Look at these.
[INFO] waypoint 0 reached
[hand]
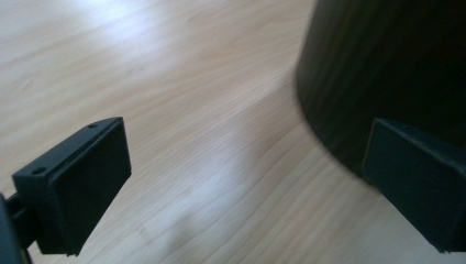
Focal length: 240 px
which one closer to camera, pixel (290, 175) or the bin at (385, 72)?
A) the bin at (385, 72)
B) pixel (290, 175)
A
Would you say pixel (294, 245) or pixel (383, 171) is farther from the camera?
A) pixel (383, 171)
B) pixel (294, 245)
B
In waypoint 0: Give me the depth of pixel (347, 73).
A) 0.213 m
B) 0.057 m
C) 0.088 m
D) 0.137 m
D
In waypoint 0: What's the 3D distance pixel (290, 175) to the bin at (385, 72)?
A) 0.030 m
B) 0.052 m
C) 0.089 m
C
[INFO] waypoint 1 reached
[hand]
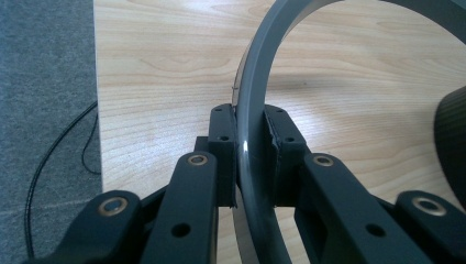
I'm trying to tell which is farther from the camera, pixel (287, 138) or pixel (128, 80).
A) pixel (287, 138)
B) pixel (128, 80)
B
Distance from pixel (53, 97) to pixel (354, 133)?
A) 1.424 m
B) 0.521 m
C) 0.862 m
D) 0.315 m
C
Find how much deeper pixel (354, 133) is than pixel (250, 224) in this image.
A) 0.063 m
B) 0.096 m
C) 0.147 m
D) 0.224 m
C
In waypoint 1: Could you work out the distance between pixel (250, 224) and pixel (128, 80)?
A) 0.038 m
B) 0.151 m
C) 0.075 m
B
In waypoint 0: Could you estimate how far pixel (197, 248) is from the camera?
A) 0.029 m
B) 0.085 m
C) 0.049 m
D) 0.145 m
D
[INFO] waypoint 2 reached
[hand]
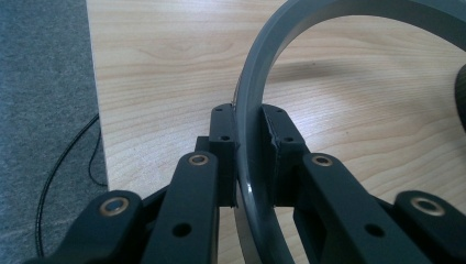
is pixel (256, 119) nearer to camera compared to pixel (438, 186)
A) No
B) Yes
B
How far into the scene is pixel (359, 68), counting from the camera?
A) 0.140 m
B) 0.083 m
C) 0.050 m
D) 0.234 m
D
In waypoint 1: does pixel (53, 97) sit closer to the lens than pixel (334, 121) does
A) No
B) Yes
A
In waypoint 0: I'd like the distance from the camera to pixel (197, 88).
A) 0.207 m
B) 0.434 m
A
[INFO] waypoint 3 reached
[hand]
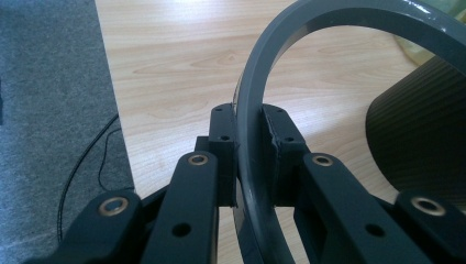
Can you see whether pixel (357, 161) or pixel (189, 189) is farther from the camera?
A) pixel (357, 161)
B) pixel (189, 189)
A
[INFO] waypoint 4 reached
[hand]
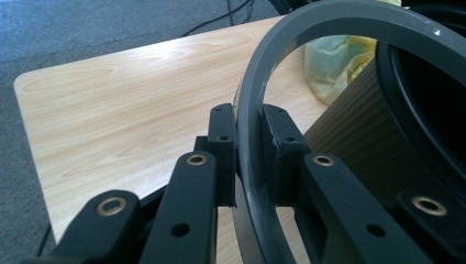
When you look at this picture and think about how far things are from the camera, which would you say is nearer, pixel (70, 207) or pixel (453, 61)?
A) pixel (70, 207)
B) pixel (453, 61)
B
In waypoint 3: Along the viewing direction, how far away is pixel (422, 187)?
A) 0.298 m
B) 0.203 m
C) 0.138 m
A
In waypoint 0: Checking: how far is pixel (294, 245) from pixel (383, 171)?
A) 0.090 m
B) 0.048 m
A
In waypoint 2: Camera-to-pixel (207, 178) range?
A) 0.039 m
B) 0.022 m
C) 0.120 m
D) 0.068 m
D
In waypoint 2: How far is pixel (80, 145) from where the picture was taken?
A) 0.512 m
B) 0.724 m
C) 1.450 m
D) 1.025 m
B
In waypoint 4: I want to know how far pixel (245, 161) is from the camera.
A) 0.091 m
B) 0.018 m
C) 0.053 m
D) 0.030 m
A
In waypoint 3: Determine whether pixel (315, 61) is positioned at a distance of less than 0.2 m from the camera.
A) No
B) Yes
A
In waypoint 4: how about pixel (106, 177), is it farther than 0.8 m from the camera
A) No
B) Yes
A
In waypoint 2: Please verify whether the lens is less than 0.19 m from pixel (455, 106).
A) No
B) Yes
A
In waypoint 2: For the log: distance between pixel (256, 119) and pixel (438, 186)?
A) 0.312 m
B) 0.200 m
B
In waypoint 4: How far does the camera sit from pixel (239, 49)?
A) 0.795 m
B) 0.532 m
B
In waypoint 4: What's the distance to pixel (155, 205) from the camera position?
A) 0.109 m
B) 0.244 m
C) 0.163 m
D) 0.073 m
D
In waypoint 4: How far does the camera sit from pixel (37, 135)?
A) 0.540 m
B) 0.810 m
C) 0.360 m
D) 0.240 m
C
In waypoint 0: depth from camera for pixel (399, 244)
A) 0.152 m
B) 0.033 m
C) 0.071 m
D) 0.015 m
A
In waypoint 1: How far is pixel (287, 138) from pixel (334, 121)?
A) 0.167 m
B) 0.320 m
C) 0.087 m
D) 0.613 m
A
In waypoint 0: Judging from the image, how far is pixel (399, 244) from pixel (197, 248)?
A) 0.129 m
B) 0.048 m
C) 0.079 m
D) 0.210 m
A
